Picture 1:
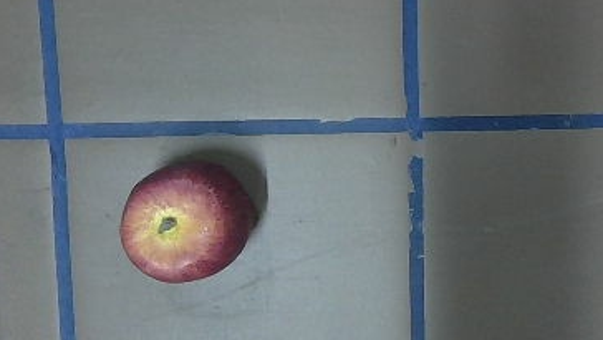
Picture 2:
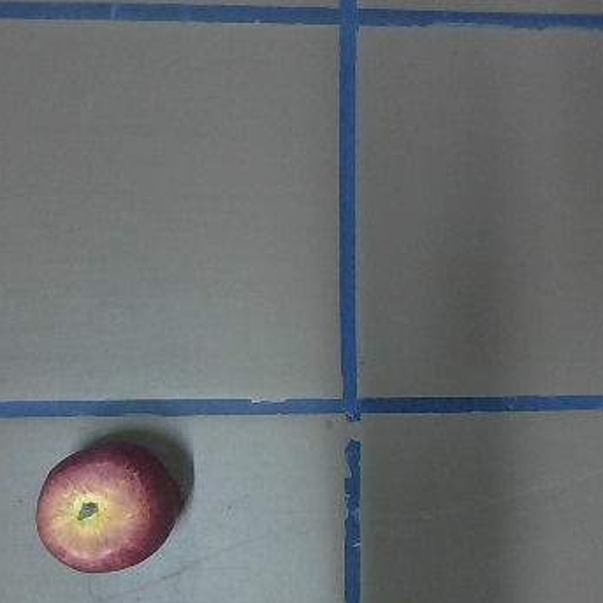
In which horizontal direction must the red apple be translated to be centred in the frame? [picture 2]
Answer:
right
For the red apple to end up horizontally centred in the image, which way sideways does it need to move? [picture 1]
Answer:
right
